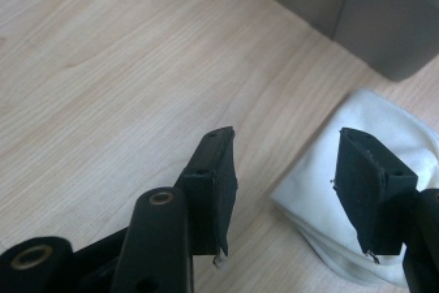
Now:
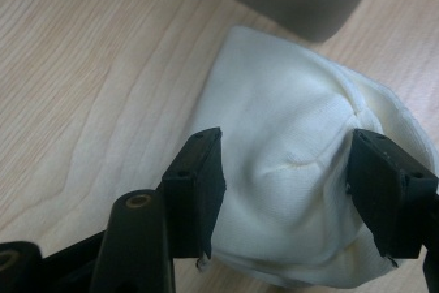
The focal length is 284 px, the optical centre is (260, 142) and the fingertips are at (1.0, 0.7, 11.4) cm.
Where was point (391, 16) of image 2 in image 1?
out of view
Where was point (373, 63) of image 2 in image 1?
[434, 100]
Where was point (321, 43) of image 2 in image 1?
[397, 82]
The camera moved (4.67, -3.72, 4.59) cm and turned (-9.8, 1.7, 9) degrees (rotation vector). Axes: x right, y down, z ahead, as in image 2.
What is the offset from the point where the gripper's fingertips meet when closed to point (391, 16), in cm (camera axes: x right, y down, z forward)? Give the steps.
Match in image 1: out of view, so can't triangulate
Depth ~ 13.1 cm
Right of the camera = (x - centre x) * depth / focal length = (391 - 260) * 13.1 / 284 = 6.0 cm
Down from the camera = (y - centre y) * depth / focal length = (16 - 142) * 13.1 / 284 = -5.8 cm
Offset = (right, down, depth) - fingertips = (6.0, -5.8, 13.1) - (1.0, 0.7, 11.4) = (5.0, -6.5, 1.7) cm
If I closed now, would that point be between the fingertips? no
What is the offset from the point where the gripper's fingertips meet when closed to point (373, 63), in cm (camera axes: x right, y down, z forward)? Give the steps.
Match in image 1: (434, 100)
Lens distortion: small
Without the rotation = (434, 100) rotated by (9.8, -1.7, -9) degrees = (418, 22)
Disparity in x = 418 - 373 = 45 px
Pixels from centre = 418 - 260 = 158 px
Depth = (focal length * move right - pixels from centre * move ahead) / disparity = (284 * 4.67 - 158 * 4.59) / 45 = (1326.28 - 725.22) / 45 = 601.06 / 45 = 13.4 cm
Right of the camera = (x - centre x) * depth / focal length = (373 - 260) * 13.4 / 284 = 5.3 cm
Down from the camera = (y - centre y) * depth / focal length = (63 - 142) * 13.4 / 284 = -3.7 cm
Offset = (right, down, depth) - fingertips = (5.3, -3.7, 13.4) - (1.0, 0.7, 11.4) = (4.3, -4.4, 2.0) cm
If I closed now, would that point be between the fingertips? no
